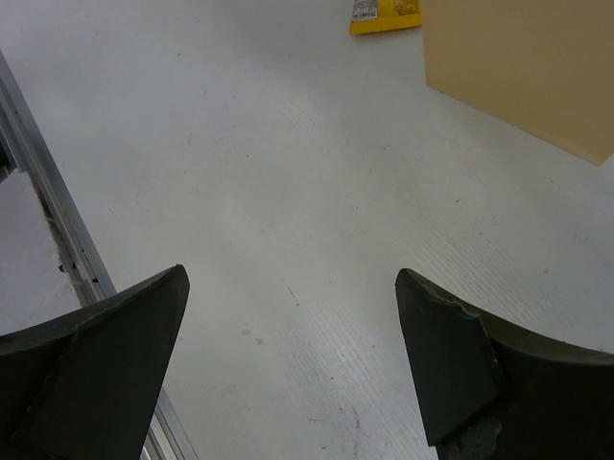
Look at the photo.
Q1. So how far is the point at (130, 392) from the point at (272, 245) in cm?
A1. 24

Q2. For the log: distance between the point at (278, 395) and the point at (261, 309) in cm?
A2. 7

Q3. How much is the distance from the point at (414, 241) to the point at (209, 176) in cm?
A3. 21

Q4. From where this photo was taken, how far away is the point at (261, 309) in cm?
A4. 34

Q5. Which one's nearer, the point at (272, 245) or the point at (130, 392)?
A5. point at (130, 392)

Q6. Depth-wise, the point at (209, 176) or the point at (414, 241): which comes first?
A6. point at (414, 241)

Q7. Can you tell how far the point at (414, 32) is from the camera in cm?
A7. 34

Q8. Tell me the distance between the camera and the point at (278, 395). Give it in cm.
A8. 32

